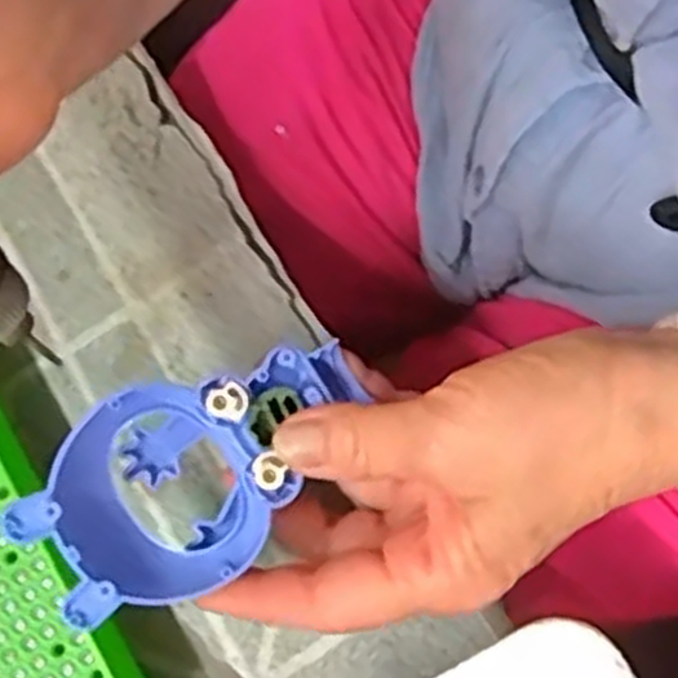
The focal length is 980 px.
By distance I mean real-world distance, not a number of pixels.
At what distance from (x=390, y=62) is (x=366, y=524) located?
0.668 ft

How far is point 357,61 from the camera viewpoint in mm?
412

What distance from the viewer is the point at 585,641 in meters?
0.27

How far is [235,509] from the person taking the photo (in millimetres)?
305

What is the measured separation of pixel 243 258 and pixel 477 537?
0.487 ft

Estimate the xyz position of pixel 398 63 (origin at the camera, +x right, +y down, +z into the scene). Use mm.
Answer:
(26, -113, 413)

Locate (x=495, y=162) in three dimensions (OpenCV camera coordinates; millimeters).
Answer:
(58, -64, 356)

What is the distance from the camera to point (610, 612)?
0.36 metres

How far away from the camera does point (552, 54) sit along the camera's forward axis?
0.33 metres

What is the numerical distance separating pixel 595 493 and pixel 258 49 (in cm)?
24.7

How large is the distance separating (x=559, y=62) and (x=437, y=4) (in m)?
0.10

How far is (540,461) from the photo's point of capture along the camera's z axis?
24.8 centimetres

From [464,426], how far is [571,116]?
129 millimetres

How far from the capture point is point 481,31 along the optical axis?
0.35 meters

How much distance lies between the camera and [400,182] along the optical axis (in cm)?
41.6

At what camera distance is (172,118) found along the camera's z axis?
382mm

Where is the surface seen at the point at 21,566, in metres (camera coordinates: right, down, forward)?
(-0.104, 0.076, 0.336)

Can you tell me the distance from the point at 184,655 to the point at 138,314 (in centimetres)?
12.1
